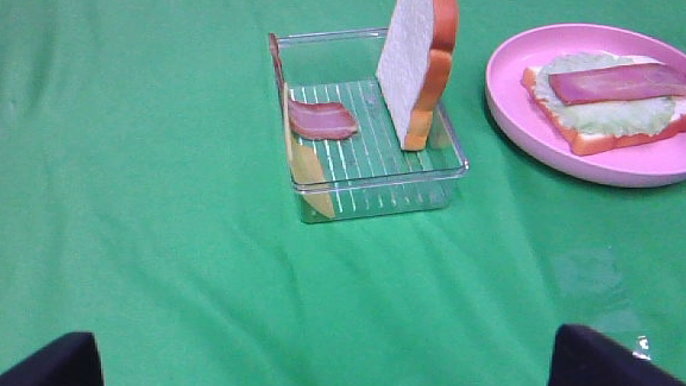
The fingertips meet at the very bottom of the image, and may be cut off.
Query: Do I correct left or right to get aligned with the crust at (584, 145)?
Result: Right
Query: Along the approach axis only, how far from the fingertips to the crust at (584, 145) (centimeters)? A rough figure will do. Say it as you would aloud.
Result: Thirty-eight centimetres
